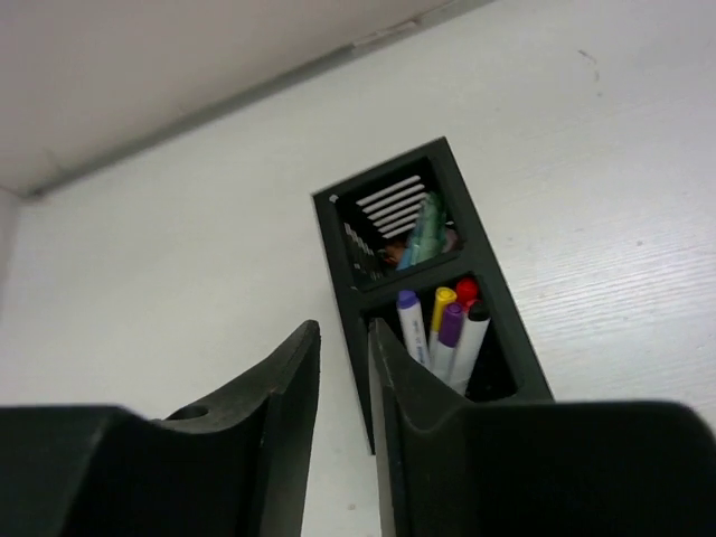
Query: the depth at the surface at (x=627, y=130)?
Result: 0.391 m
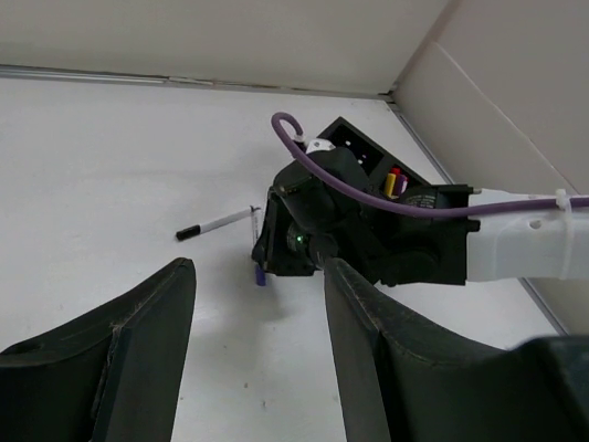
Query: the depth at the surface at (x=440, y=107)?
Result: 0.954 m
